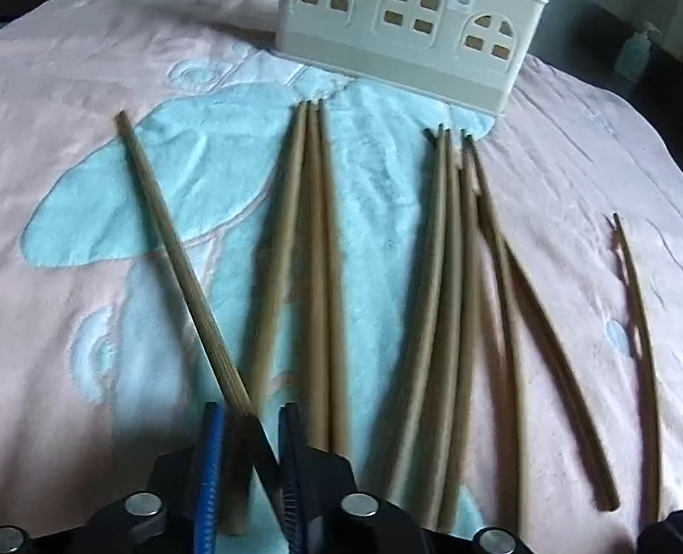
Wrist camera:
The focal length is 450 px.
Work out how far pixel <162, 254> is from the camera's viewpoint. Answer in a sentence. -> It's 16.9 centimetres away.
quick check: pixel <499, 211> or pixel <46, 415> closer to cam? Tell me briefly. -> Pixel <46, 415>, by the look of it.
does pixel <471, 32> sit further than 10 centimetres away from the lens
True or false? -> True.
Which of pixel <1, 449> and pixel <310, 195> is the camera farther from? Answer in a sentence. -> Pixel <310, 195> is the farther one.
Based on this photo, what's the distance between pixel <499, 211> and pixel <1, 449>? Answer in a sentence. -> That's roughly 25.3 centimetres.
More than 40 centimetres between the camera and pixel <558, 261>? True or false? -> False.
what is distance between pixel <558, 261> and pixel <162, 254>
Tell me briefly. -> Roughly 19.8 centimetres in a straight line.
